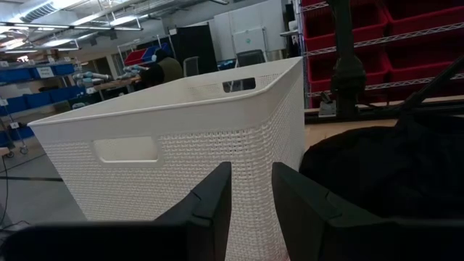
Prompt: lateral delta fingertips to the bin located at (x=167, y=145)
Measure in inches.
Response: Left: 2.4in

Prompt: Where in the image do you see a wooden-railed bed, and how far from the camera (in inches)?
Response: I'd need a view that shows the wooden-railed bed, and this one doesn't.

